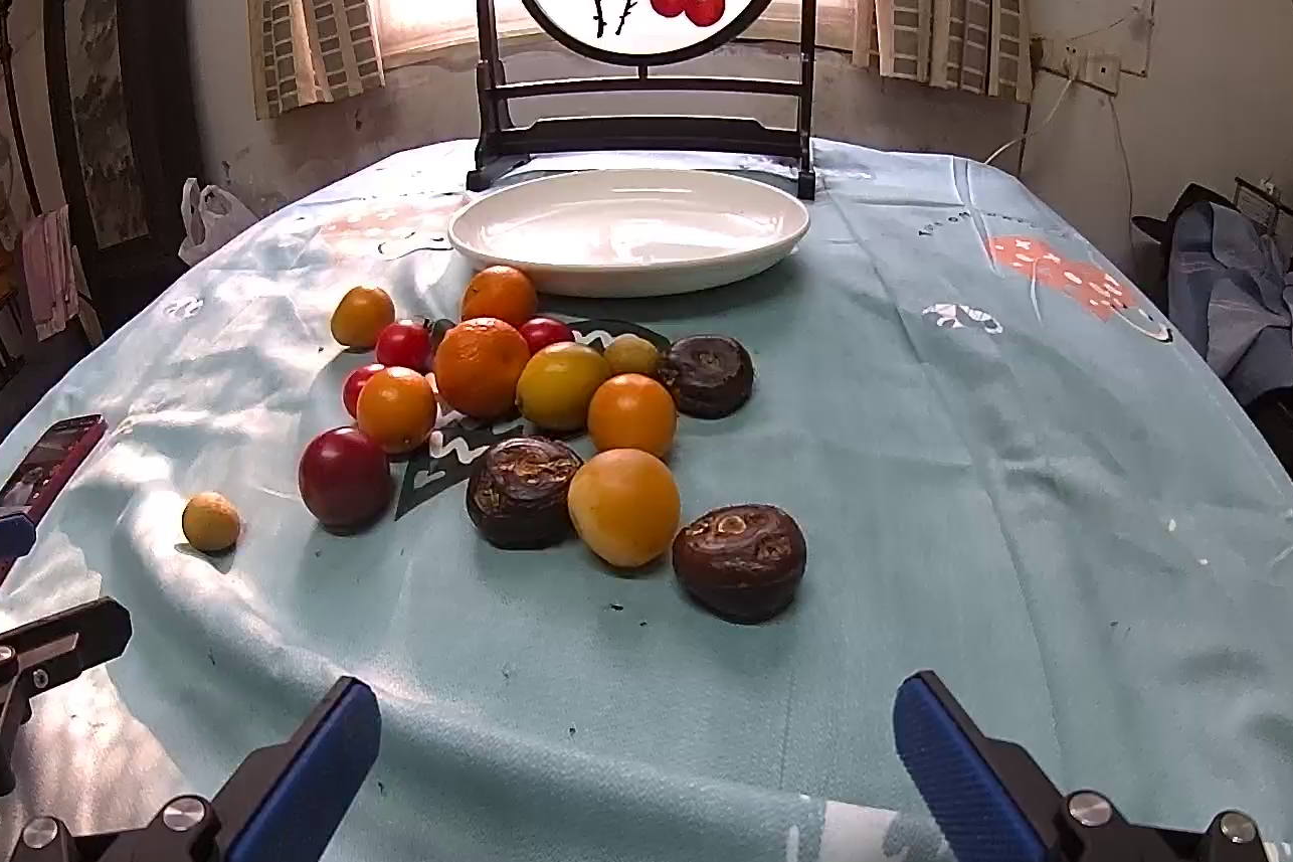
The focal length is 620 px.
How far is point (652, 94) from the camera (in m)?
1.064
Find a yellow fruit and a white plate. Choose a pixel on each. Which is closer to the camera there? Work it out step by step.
Yellow fruit: pixel (622, 494), depth ≈ 19.8 cm
White plate: pixel (594, 230), depth ≈ 44.8 cm
Comparison: 19.8 < 44.8
Answer: yellow fruit
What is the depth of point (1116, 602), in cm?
18.1
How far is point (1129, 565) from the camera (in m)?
0.192
